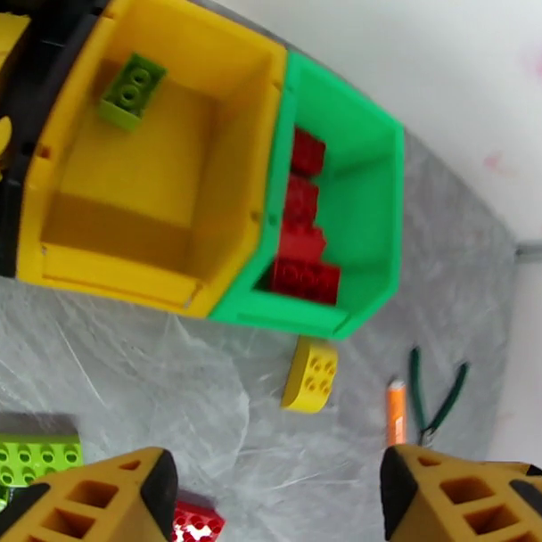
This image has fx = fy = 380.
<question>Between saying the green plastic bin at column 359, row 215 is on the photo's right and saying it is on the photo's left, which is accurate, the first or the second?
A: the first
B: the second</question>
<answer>A</answer>
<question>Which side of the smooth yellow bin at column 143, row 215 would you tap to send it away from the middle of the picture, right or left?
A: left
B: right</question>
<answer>B</answer>
